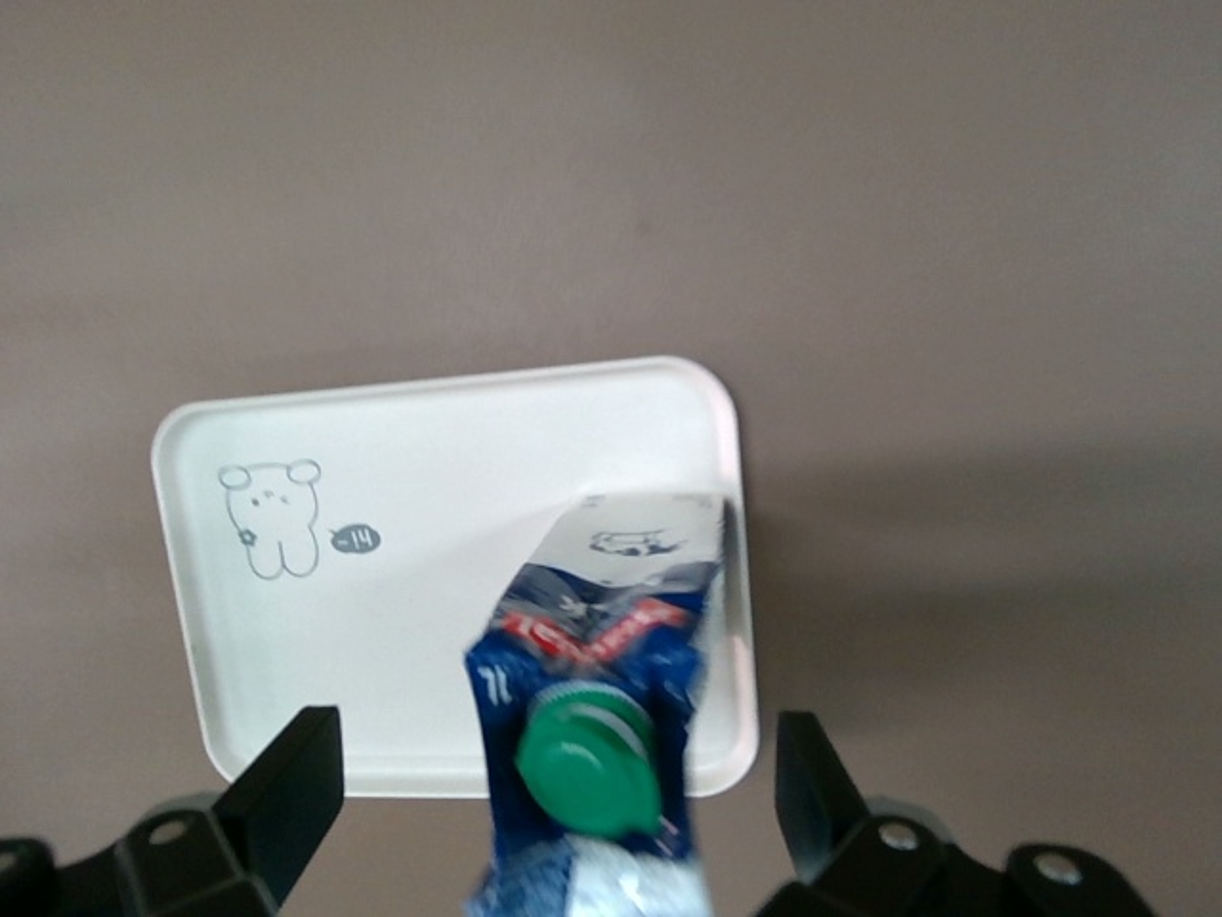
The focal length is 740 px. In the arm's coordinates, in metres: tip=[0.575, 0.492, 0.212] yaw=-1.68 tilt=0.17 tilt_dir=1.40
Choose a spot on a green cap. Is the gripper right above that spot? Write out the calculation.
Green cap: at (589, 767)
Spot straight below the gripper: (567, 730)
Offset right in the image ≈ 0.006 m
Offset up in the image ≈ -0.006 m
Image right, in the arm's axes = (cos(yaw), sin(yaw)) = (cos(-1.68), sin(-1.68)) = (-0.109, -0.994)
Image up, in the arm's axes = (-sin(yaw), cos(yaw)) = (0.994, -0.109)
Move = offset right × image right + offset up × image up = 0.006 × (-0.109, -0.994) + (-0.006) × (0.994, -0.109) = (-0.007, -0.005) m
New position = tip + move = (0.575, 0.492) + (-0.007, -0.005) = (0.568, 0.487) m
Distance to move = √((-0.007)² + (-0.005)²) = 0.009 m
Lined up (within 0.02 m)? 0.009 < 0.02, so yes
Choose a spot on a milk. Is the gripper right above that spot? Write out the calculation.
Milk: at (608, 640)
Spot straight below the gripper: (567, 730)
Offset right in the image ≈ 0.005 m
Offset up in the image ≈ 0.012 m
Image right, in the arm's axes = (cos(yaw), sin(yaw)) = (cos(-1.68), sin(-1.68)) = (-0.109, -0.994)
Image up, in the arm's axes = (-sin(yaw), cos(yaw)) = (0.994, -0.109)
Move = offset right × image right + offset up × image up = 0.005 × (-0.109, -0.994) + 0.012 × (0.994, -0.109) = (0.011, -0.006) m
New position = tip + move = (0.575, 0.492) + (0.011, -0.006) = (0.586, 0.486) m
Distance to move = √(0.011² + (-0.006)²) = 0.013 m
Lined up (within 0.02 m)? 0.013 < 0.02, so yes
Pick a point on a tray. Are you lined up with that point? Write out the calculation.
Tray: at (382, 631)
Spot straight below the gripper: (567, 730)
Offset right in the image ≈ -0.146 m
Offset up in the image ≈ -0.051 m (as if seen from straight overhead; perspective puts the point's pixel above the landing spot)
Image right, in the arm's axes = (cos(yaw), sin(yaw)) = (cos(-1.68), sin(-1.68)) = (-0.109, -0.994)
Image up, in the arm's axes = (-sin(yaw), cos(yaw)) = (0.994, -0.109)
Move = offset right × image right + offset up × image up = -0.146 × (-0.109, -0.994) + (-0.051) × (0.994, -0.109) = (-0.035, 0.151) m
New position = tip + move = (0.575, 0.492) + (-0.035, 0.151) = (0.540, 0.643) m
Distance to move = √((-0.035)² + 0.151²) = 0.155 m
Lined up (within 0.02 m)? 0.155 ≥ 0.02, so no
